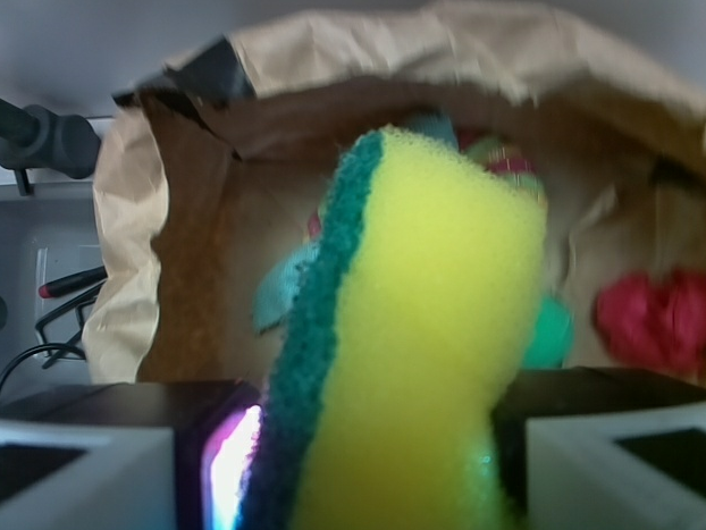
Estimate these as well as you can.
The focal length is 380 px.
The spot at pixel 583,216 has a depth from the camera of 198 mm.
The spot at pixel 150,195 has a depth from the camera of 104 mm.
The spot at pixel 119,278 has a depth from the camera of 102 mm.
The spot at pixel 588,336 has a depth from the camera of 205 mm.
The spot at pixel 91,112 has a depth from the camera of 260 mm.
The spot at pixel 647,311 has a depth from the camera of 173 mm.
